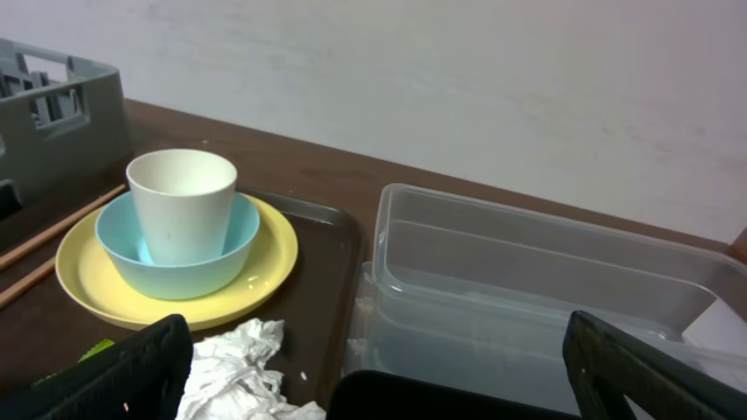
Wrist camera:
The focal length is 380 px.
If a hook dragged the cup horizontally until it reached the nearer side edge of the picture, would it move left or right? left
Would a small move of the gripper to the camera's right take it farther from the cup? yes
